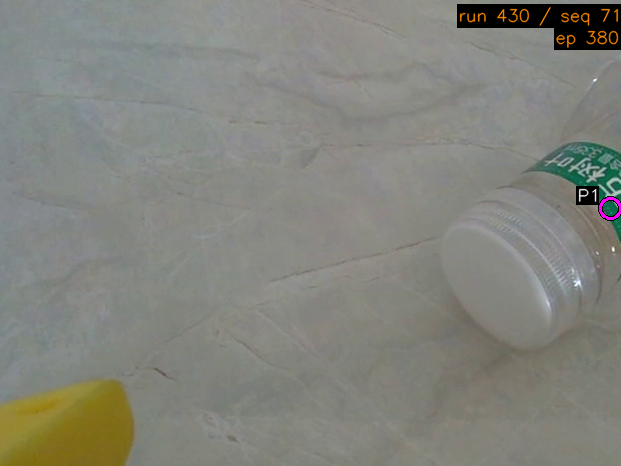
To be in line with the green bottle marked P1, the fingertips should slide 5 cm to the right.
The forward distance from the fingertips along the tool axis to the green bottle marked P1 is 5 cm.
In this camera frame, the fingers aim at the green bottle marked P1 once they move up.
